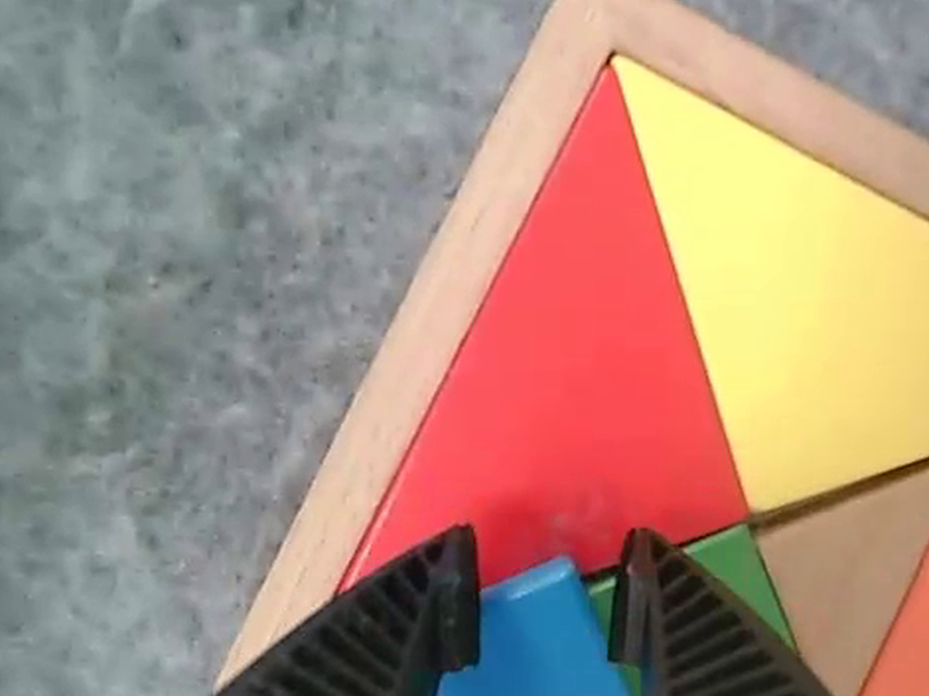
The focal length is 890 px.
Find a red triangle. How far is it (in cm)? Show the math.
Position in the image: (571, 428)
Edges: (476, 321), (729, 449)
Apparent span = sqrt((729 - 476)**2 + (449 - 321)**2) = 284 px
True span ~ 4.2 cm
Depth = focal length * true span / apparent span = 890 * 4.2 / 284 = 13.2 cm
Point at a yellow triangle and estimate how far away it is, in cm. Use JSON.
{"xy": [872, 344], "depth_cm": 13.3}
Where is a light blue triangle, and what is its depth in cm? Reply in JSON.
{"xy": [543, 683], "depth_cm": 13.2}
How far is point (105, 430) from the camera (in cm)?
14.0
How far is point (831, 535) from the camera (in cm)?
13.5
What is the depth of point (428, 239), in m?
0.140
